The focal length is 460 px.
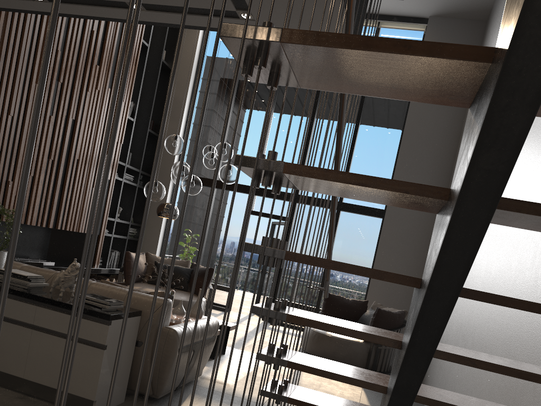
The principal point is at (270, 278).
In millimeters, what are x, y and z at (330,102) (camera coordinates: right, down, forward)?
(1153, -3344, 8817)

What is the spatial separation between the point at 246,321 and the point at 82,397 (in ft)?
17.9

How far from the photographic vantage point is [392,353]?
6.55 meters

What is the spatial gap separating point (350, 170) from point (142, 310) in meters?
6.27

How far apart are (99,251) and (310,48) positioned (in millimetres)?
7644

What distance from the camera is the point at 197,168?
947 cm

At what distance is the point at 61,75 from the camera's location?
630 centimetres

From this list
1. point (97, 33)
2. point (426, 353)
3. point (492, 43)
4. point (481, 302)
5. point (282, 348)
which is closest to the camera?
point (426, 353)

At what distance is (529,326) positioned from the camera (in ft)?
7.52

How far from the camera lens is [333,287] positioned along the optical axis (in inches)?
347

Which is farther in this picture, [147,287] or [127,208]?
[127,208]

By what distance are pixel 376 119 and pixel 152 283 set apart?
5.05m

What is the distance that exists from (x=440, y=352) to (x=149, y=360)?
2.42 metres

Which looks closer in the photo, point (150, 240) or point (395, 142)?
point (395, 142)

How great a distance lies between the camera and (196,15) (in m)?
2.85

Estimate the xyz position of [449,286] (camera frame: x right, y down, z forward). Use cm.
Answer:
(43, 2, 111)

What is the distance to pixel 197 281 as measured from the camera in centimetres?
742

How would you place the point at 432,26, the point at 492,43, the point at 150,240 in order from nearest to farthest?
the point at 492,43, the point at 432,26, the point at 150,240

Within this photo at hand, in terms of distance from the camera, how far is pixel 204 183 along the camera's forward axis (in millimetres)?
9328

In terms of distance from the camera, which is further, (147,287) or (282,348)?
(147,287)

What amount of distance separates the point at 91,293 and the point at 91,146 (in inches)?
178

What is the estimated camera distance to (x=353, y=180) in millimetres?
1160

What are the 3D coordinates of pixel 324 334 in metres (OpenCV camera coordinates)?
(0.76, 0.78, 6.45)
